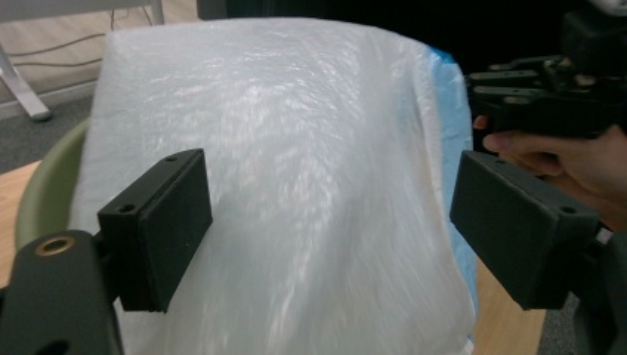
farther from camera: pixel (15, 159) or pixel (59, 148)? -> pixel (15, 159)
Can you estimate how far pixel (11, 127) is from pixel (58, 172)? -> about 155.7 cm
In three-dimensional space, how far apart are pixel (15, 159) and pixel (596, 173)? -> about 161.6 cm
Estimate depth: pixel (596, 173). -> about 23.1 cm
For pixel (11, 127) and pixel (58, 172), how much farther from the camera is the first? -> about 110.7 cm
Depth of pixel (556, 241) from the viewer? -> about 6.9 cm
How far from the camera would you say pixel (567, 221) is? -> about 6.7 cm
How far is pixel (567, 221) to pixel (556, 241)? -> about 0.5 cm
